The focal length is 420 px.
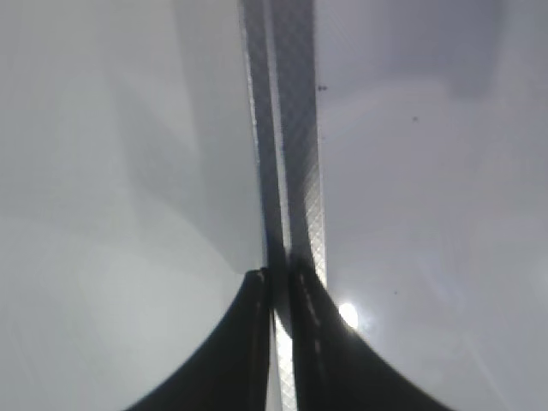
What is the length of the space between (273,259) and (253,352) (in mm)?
46

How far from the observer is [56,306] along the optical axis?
4.87 inches

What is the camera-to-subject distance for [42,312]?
12.4 centimetres

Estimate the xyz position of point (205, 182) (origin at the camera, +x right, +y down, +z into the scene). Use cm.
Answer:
(-1.9, -0.2, 11.6)

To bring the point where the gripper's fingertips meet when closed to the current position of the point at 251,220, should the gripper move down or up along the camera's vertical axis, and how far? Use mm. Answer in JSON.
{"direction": "up", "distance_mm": 27}

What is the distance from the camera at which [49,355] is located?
0.13m

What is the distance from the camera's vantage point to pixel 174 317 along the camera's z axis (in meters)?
0.13

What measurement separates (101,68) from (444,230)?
0.10 meters

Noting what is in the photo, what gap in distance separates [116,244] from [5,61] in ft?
0.17

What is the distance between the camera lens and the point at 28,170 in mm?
108

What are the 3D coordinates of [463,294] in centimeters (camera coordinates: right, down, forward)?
(5.9, 3.2, 13.2)

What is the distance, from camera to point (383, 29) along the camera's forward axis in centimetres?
10.3

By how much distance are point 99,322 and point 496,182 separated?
0.12 meters

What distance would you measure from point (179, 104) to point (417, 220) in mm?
74

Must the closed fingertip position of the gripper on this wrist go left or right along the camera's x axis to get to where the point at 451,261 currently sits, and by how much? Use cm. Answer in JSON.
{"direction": "right", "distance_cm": 5.1}

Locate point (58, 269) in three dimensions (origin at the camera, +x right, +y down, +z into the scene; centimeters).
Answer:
(-6.0, 2.2, 11.9)

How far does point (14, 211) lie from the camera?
0.11 meters

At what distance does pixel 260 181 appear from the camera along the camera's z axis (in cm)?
11.5

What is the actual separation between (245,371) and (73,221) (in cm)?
6.9

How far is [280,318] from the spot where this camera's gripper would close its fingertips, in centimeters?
1.0

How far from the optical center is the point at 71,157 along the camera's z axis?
0.353 feet

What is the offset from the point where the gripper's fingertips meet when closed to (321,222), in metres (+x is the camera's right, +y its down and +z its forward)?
(0.011, -0.026, 0.002)
